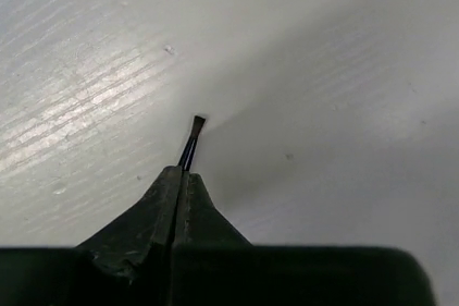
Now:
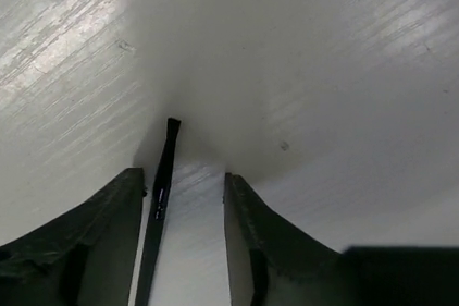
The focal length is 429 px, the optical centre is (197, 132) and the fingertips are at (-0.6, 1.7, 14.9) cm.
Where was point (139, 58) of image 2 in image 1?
[180, 61]
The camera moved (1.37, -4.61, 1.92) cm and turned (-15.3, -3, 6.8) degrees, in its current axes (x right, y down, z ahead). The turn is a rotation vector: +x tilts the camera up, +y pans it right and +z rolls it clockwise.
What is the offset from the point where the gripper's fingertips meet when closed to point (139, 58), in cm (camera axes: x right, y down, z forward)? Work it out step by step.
In image 1: (180, 61)
Lens distortion: small
Corrected for the turn = (180, 61) rotated by (15.3, 3, -6.8) degrees = (186, -63)
Shift in y = -63 - 58 = -121 px
Pixels from centre = -63 - 132 = -195 px
Depth = (focal length * move down - pixels from centre * move ahead) / shift = (429 * (-4.61) - (-195) * 1.92) / (-121) = (-1977.69 - (-374.4)) / (-121) = -1603.29 / (-121) = 13.3 cm
Right of the camera = (x - centre x) * depth / focal length = (139 - 197) * 13.3 / 429 = -1.8 cm
Down from the camera = (y - centre y) * depth / focal length = (58 - 132) * 13.3 / 429 = -2.3 cm
From the fingertips = (right, down, depth) - fingertips = (-1.8, -2.3, 13.3) - (-0.6, 1.7, 14.9) = (-1.2, -4.0, -1.6) cm
Between the fingers? no
